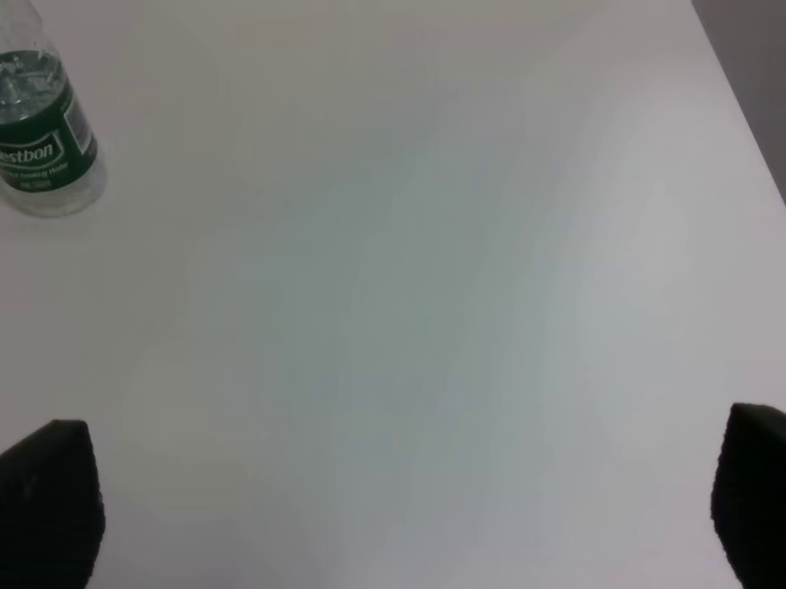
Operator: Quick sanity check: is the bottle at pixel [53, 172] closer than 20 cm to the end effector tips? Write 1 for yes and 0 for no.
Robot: 0
